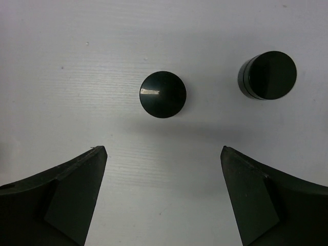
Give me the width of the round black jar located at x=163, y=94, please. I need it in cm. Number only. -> 4.4
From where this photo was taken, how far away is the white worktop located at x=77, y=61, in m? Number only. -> 0.219
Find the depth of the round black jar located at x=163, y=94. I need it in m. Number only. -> 0.190
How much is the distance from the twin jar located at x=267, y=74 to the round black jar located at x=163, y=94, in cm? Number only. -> 9.8
